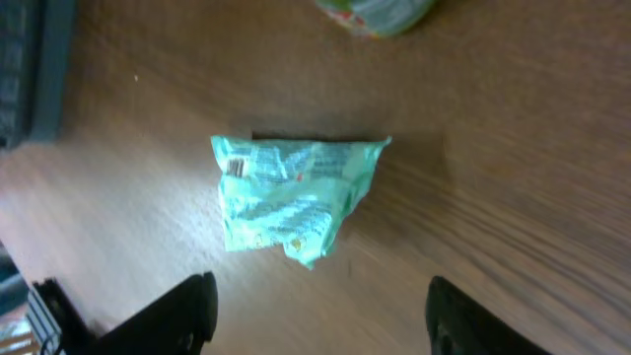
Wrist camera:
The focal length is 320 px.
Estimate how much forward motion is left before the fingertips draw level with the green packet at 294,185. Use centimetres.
Roughly 8.3cm
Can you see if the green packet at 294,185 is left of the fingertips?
Yes
